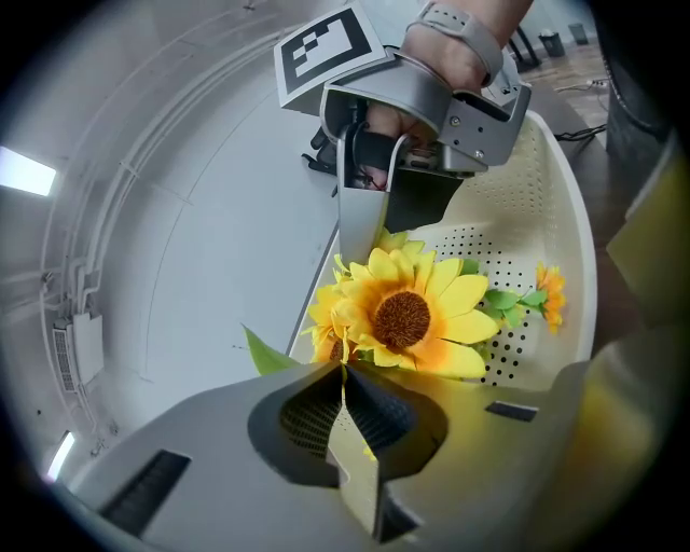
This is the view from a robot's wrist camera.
(1) i need the depth for the point at (243, 220)
Solution: ~1.63 m
(2) Point to a large sunflower, then give the depth in m. It may not be in the frame, in which case answer "none".
Solution: (406, 318), 0.12 m
(3) Work out how far the point at (294, 169) is from the camera's viewpoint.
Solution: ~1.79 m
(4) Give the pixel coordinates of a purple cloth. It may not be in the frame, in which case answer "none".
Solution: none
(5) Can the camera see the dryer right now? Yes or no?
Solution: No
